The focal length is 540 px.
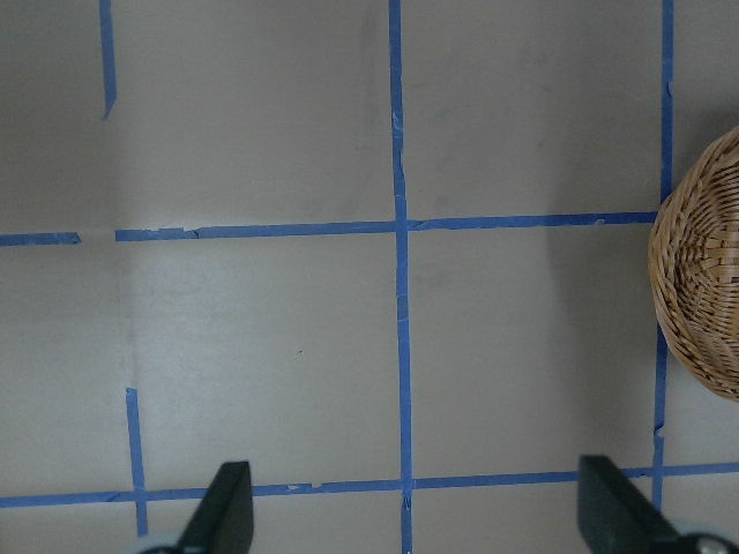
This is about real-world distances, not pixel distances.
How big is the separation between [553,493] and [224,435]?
0.310 meters

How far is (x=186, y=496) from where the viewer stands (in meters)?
0.491

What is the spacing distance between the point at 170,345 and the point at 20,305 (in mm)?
134

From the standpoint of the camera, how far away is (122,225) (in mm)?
463

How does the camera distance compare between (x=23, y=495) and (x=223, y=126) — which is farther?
(x=23, y=495)

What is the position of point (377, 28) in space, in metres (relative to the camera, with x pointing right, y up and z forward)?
(0.004, 0.209, 0.451)

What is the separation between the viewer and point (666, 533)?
0.110 m

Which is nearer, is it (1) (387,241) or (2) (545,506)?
(1) (387,241)

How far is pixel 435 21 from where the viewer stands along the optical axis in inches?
17.81

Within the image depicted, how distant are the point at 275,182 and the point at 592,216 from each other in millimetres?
280

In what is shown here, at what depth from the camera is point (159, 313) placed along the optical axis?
1.550ft

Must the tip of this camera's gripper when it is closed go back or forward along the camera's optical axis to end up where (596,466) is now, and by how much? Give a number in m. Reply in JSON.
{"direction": "back", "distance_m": 0.025}

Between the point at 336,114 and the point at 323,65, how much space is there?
4.2 cm

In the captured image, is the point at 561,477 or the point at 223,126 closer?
the point at 223,126

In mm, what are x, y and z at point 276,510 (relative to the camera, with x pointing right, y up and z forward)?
(-88, -216, 496)

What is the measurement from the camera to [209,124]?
45.6cm

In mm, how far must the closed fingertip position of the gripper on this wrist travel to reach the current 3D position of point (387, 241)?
324

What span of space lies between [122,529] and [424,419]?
0.970 ft

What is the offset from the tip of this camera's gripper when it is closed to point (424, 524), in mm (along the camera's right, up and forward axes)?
(37, -174, 341)

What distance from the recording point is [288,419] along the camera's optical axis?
48.7 centimetres

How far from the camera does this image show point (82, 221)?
46.2cm

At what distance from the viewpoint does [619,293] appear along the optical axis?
1.587 feet

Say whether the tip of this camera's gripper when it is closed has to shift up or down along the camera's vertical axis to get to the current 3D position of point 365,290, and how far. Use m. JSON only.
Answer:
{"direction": "up", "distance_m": 0.046}

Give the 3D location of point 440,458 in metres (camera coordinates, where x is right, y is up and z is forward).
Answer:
(0.063, -0.168, 0.495)

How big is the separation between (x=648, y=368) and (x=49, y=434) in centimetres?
54.7
